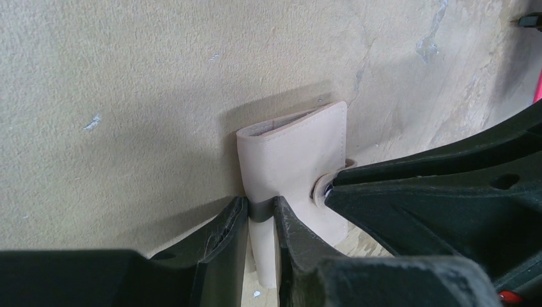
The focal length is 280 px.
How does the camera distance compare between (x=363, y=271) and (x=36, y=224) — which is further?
(x=36, y=224)

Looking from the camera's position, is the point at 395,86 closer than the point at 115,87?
No

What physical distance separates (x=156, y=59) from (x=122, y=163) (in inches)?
1.74

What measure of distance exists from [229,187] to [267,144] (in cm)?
3.5

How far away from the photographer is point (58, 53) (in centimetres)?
9.0

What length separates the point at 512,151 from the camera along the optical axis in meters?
0.123

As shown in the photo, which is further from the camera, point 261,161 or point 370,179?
point 370,179

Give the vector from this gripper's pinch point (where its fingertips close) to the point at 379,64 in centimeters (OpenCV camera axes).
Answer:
(7.9, -8.8, 4.0)

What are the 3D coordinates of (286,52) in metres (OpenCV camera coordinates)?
(0.006, -0.053, 0.141)

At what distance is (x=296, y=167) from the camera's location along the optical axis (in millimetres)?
149

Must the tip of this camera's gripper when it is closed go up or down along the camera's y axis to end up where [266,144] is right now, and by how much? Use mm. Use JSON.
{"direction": "up", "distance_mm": 30}

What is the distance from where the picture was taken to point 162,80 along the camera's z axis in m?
0.111

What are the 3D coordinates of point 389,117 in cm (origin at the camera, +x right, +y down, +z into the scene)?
(9.1, -3.1, 21.7)

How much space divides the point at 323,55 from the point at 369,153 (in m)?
0.095

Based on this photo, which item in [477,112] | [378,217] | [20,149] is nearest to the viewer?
[20,149]

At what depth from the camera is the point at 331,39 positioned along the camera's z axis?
156 mm

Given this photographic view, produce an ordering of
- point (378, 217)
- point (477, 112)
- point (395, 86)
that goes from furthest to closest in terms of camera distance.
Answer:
point (477, 112) → point (395, 86) → point (378, 217)

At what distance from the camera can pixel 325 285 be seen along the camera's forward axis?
1.28 inches

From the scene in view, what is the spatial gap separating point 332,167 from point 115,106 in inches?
4.69

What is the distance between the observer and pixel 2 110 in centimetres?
8.6

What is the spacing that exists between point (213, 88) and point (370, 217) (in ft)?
0.338

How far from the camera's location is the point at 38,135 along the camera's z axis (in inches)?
3.68

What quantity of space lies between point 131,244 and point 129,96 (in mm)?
68

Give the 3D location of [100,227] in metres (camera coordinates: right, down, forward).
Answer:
(-0.074, 0.030, 0.116)

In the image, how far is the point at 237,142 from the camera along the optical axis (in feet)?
0.464

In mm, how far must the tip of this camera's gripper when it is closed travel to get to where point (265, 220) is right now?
11

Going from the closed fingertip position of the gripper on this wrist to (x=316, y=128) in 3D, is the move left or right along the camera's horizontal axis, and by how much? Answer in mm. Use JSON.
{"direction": "right", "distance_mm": 30}
